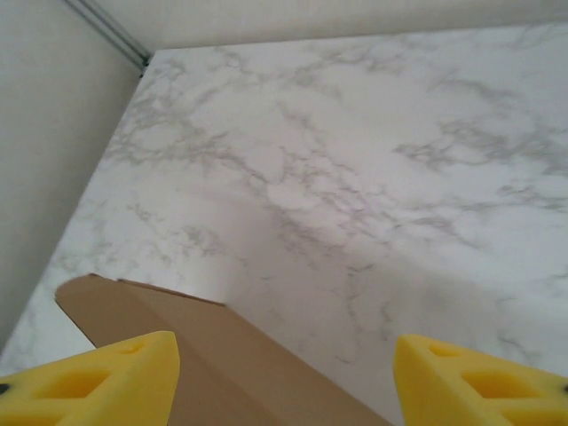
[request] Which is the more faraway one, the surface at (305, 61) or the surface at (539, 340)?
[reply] The surface at (305, 61).
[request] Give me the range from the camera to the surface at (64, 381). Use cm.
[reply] Around 7.0 cm.
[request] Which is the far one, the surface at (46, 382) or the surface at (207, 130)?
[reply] The surface at (207, 130).
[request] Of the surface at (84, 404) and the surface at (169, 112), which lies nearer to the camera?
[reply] The surface at (84, 404).
